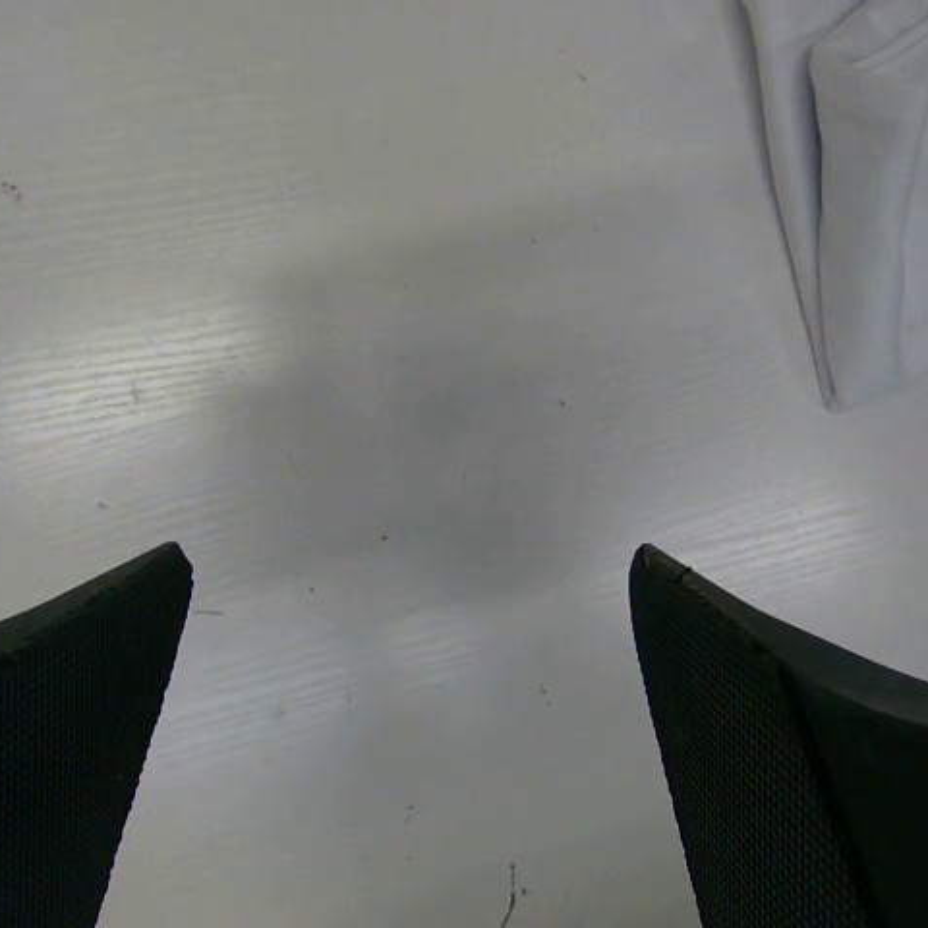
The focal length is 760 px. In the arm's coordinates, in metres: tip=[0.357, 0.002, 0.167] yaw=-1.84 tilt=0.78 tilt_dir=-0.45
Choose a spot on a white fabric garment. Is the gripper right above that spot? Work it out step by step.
White fabric garment: at (909, 107)
Spot straight below the gripper: (353, 466)
Offset right in the picture ≈ 0.193 m
Offset up in the picture ≈ 0.131 m
Picture right, in the arm's axes = (cos(yaw), sin(yaw)) = (cos(-1.84), sin(-1.84)) = (-0.266, -0.964)
Picture up, in the arm's axes = (-sin(yaw), cos(yaw)) = (0.964, -0.266)
Move = offset right × picture right + offset up × picture up = 0.193 × (-0.266, -0.964) + 0.131 × (0.964, -0.266) = (0.075, -0.221) m
Goal = tip + move = (0.357, 0.002) + (0.075, -0.221) = (0.432, -0.219) m
Distance to move = √(0.075² + (-0.221)²) = 0.233 m
Lined up (within 0.02 m)? 0.233 ≥ 0.02, so no
